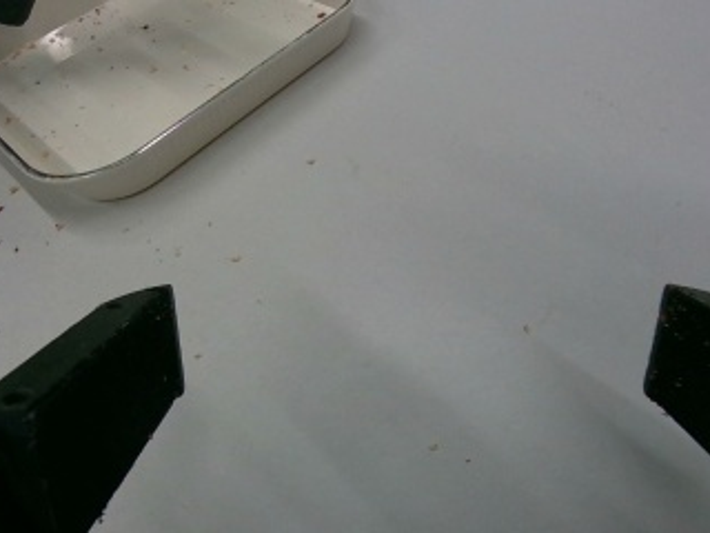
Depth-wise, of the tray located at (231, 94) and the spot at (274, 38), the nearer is the tray located at (231, 94).
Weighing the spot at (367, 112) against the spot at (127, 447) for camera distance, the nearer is the spot at (127, 447).
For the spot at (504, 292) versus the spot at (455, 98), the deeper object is the spot at (455, 98).
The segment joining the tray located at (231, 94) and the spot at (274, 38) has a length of two inches.
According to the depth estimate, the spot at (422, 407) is five inches from the camera.
